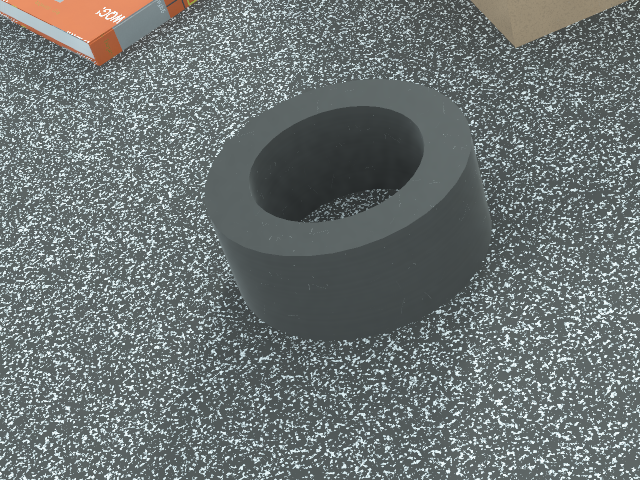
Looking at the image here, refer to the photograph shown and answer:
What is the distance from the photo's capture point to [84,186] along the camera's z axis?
68.2 centimetres

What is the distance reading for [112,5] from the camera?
785 millimetres

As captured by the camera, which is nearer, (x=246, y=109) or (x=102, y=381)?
(x=102, y=381)

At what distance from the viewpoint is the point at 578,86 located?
2.090ft

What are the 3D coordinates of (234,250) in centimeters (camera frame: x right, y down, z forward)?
(-3.5, 0.4, 54.5)

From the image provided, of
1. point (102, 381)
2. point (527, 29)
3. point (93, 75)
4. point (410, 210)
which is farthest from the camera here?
point (93, 75)

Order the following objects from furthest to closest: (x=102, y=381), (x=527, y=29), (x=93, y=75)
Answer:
(x=93, y=75) → (x=527, y=29) → (x=102, y=381)

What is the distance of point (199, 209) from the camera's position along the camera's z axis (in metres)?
0.642

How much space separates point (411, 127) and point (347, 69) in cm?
13.4

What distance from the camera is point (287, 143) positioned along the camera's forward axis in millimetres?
592

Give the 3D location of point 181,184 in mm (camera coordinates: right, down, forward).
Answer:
(-68, -27, 661)

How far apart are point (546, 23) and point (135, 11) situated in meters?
0.243

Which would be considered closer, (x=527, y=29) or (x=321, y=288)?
(x=321, y=288)

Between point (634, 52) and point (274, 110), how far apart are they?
7.11 inches

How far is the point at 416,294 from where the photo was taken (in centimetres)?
54.0

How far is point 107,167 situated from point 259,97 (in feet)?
0.285

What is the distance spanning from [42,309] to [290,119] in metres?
0.145

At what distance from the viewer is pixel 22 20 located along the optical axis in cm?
82.8

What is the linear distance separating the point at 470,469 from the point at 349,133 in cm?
17.9

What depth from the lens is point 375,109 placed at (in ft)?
1.919

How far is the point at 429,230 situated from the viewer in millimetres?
527

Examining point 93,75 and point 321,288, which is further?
point 93,75

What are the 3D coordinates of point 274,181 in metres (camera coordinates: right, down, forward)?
(-0.020, -0.026, 0.594)
